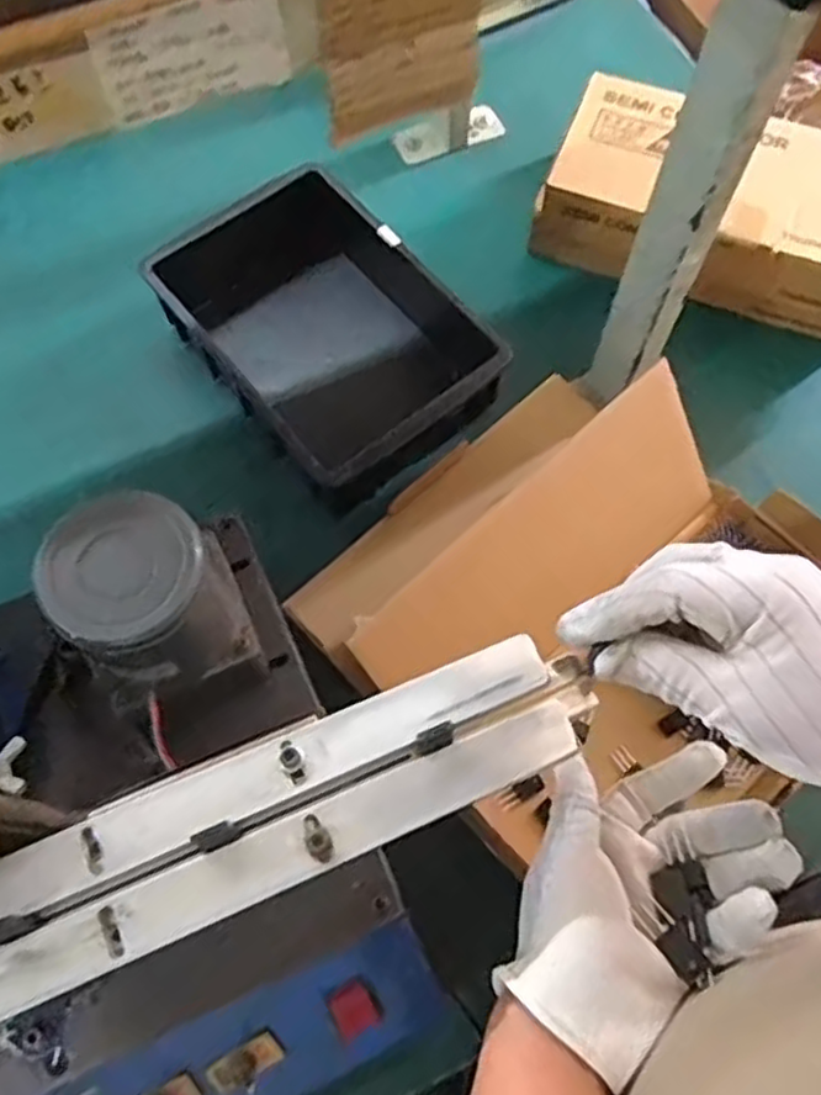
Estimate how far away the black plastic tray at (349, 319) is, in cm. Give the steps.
Endpoints: (228, 208), (439, 447)
Real size: about 29.3 cm
Size in the image = sqrt((439 - 228)^2 + (447 - 208)^2) = 319 px
Focal length: about 830 px
Depth = focal length * real size / size in the image = 830 * 29.3 / 319 = 76.2 cm
